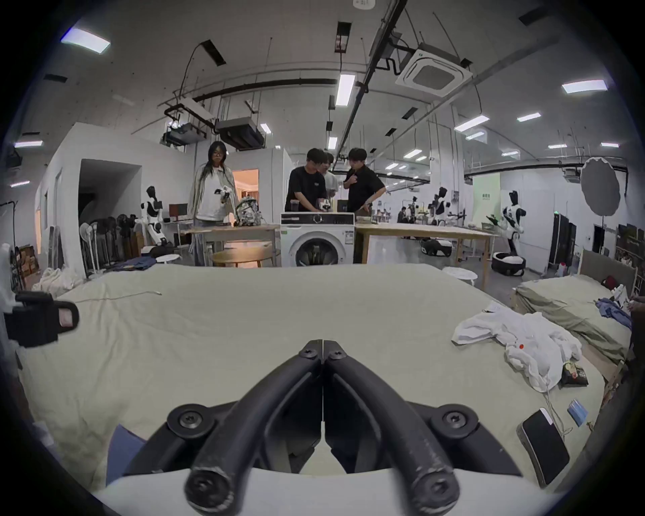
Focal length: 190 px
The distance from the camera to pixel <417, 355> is 14 in.
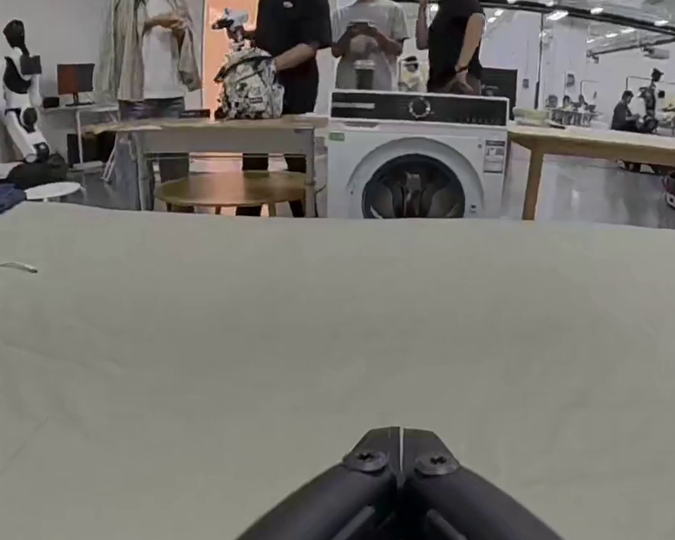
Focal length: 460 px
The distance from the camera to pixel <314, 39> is 76 in.
